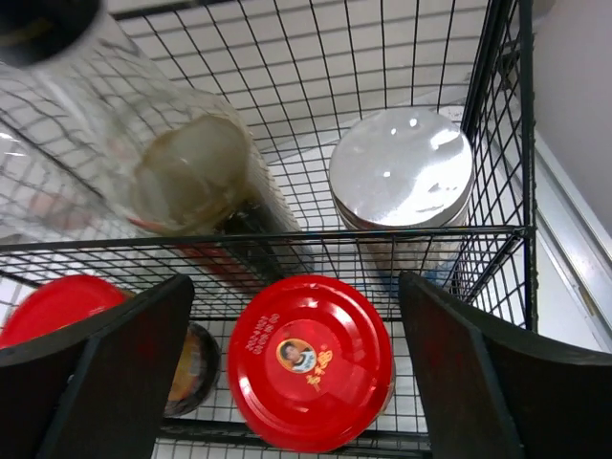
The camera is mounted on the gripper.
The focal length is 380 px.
Distance from the fingertips to the white shaker: 6.2 cm.
The horizontal offset in the image from the tool tip to the red-capped jar is 0.6 cm right.
The separation between the fingertips and the basket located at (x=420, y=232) measures 5.1 cm.
Along the camera's viewing axis, the red-capped jar is 14.3 cm out.
